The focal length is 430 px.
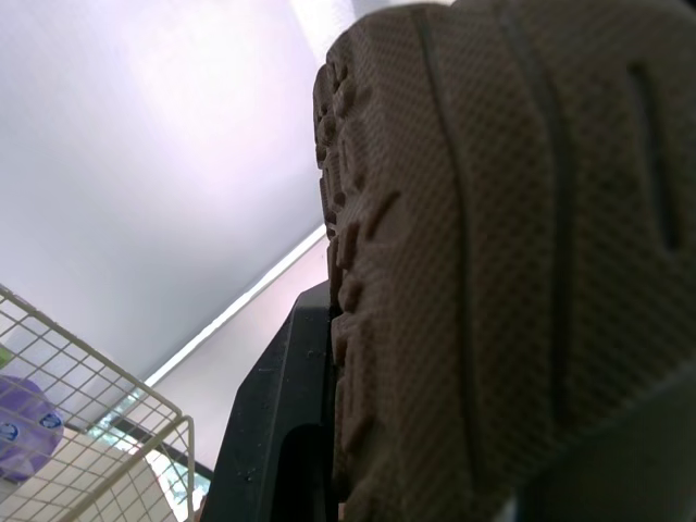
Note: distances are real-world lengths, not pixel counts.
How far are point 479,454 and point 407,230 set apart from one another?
33 mm

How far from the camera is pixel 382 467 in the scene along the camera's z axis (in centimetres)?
6.7

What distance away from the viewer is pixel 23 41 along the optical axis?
59.6 cm

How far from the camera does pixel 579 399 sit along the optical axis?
0.054m

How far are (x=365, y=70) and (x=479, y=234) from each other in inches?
1.35

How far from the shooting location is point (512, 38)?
6.0 cm

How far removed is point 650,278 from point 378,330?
0.038m

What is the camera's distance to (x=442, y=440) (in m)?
0.060

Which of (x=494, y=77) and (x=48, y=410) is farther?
(x=48, y=410)

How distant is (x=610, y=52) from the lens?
5.5 cm

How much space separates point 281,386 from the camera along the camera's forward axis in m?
0.071

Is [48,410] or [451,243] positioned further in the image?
[48,410]

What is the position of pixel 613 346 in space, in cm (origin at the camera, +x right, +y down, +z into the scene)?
(3.3, 1.1, 5.3)

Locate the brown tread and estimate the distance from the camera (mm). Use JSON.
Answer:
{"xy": [500, 218], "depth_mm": 59}

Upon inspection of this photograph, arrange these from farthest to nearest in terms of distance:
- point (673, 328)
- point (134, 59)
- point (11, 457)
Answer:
1. point (134, 59)
2. point (11, 457)
3. point (673, 328)

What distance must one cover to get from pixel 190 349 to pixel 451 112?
1.090 m

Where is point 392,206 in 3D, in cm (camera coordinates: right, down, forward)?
(0.7, -0.9, 6.8)

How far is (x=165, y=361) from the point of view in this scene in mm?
1033
